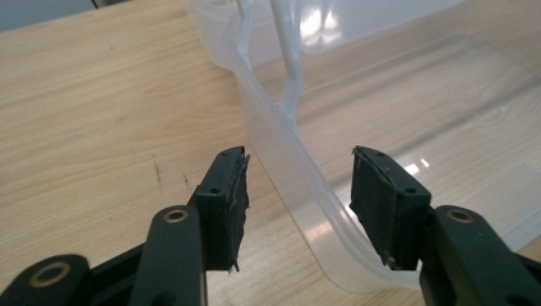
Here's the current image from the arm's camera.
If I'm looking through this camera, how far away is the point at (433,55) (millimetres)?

312 mm.

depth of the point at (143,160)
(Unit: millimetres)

244 mm.

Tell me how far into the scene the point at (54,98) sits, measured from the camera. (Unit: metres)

0.283 m.

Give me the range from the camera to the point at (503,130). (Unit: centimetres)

25.6 cm.

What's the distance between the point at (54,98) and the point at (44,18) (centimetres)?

119.4 cm.

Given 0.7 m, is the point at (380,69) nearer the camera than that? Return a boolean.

True

